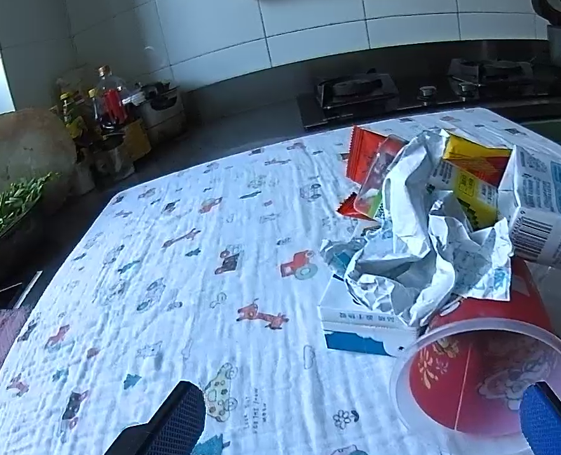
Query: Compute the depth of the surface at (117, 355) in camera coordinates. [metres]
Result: 0.327
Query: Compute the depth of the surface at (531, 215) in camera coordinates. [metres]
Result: 0.177
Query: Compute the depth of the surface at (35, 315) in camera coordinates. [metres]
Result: 0.446
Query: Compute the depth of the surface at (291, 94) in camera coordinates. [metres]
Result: 1.308
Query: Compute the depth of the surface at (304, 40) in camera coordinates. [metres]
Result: 1.239
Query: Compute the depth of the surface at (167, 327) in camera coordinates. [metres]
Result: 0.342
